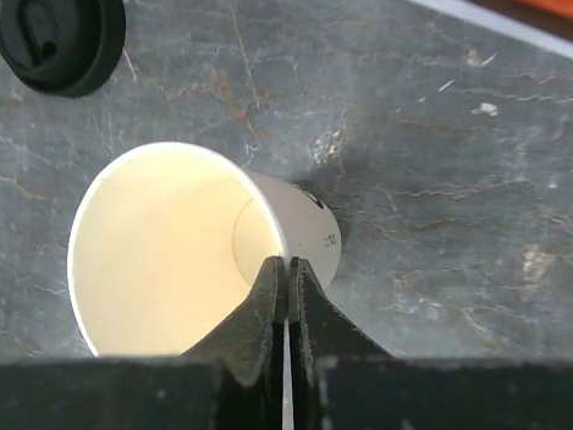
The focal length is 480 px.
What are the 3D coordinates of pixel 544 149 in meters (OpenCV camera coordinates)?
(0.121, -0.031, 0.220)

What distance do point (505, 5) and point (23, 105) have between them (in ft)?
1.047

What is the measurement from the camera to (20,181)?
0.354 m

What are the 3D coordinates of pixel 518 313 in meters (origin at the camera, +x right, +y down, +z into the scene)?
(0.114, 0.048, 0.232)

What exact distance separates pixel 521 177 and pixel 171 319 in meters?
0.172

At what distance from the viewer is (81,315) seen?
0.564 feet

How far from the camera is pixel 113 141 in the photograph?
1.039 feet

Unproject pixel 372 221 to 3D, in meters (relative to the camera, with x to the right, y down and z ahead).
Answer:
(0.046, 0.003, 0.255)

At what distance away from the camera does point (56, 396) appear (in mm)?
33

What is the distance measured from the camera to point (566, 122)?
0.705 feet

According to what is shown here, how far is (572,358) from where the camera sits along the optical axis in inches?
8.86

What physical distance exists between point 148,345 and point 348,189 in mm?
130

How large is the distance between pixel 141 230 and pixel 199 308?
0.043m

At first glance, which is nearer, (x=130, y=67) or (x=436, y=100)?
(x=436, y=100)

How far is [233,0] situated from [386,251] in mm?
166

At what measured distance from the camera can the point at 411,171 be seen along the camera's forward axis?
244 mm

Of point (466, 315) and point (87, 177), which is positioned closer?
point (466, 315)

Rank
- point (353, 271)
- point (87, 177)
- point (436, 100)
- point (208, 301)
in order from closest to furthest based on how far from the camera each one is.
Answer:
point (208, 301) → point (436, 100) → point (353, 271) → point (87, 177)

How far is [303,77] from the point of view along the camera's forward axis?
0.857ft

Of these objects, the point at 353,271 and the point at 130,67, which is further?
the point at 130,67

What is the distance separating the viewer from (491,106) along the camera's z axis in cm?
22.6

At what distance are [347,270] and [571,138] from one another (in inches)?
5.00

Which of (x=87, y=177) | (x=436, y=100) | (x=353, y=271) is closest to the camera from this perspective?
(x=436, y=100)
